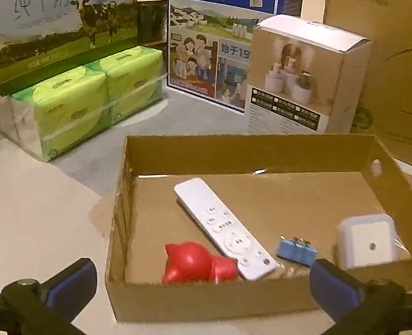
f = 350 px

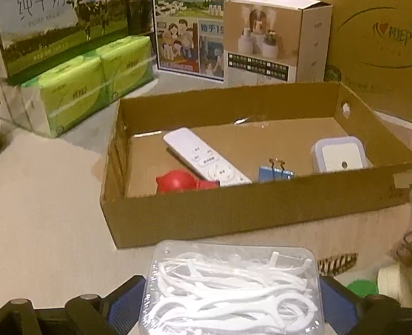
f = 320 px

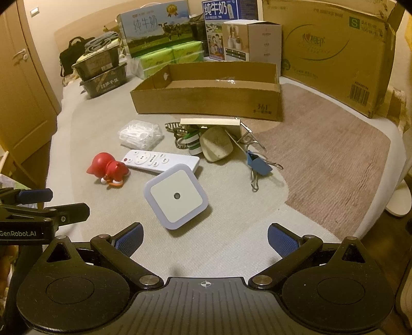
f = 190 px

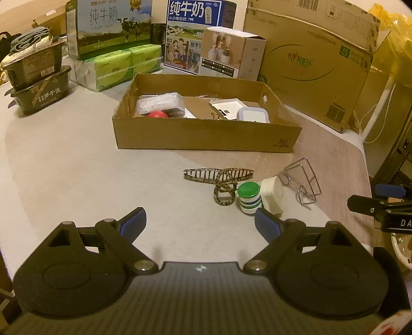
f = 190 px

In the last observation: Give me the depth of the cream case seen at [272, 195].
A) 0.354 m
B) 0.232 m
B

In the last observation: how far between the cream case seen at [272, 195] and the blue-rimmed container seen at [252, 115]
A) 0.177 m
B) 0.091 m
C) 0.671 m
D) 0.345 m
A

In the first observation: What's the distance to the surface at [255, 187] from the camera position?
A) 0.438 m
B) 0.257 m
A

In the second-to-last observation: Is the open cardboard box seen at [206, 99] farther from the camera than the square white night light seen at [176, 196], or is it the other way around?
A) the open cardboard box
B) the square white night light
A

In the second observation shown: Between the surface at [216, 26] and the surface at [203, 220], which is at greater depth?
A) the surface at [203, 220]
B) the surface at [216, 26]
B

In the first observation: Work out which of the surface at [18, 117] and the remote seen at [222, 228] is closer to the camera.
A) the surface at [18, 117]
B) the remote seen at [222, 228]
B

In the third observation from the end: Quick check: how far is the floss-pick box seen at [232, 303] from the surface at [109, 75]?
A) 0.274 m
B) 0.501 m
B

